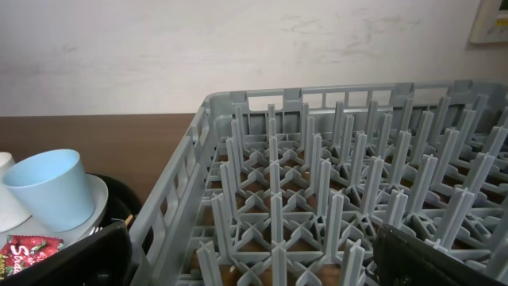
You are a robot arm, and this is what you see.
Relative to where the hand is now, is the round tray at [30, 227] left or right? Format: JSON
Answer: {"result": "left"}
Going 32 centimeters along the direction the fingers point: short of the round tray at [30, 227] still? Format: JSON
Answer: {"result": false}
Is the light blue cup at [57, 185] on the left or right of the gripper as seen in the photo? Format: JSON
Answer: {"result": "left"}
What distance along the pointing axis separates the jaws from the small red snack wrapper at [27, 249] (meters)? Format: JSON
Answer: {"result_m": 0.119}
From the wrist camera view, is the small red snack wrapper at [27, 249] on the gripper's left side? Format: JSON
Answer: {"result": true}
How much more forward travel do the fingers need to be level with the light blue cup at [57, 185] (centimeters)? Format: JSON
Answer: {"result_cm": 16.7}
